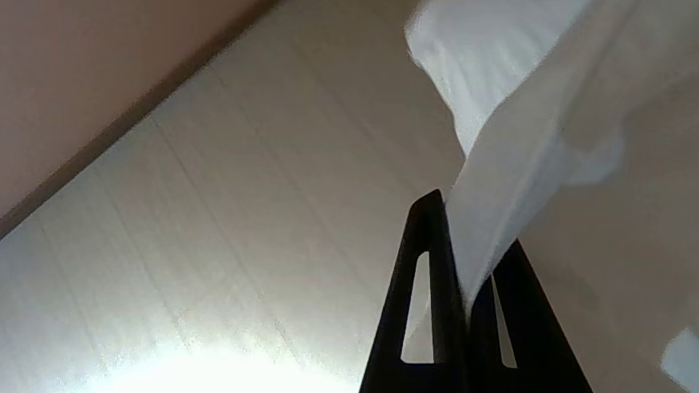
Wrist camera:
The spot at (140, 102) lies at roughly 1.3 metres from the camera.
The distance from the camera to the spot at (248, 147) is 1.2 metres.
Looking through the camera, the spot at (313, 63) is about 1.2 metres away.
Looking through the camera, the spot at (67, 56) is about 1.2 metres away.
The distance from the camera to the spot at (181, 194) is 1.3 metres.
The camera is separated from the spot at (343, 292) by 1.0 metres.
